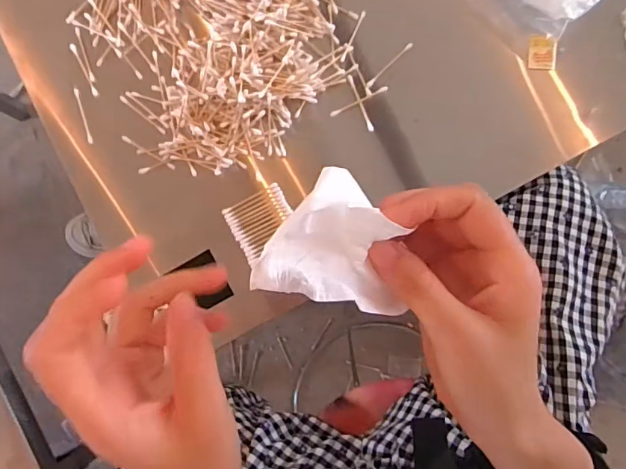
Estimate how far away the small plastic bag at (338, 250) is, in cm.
20.9
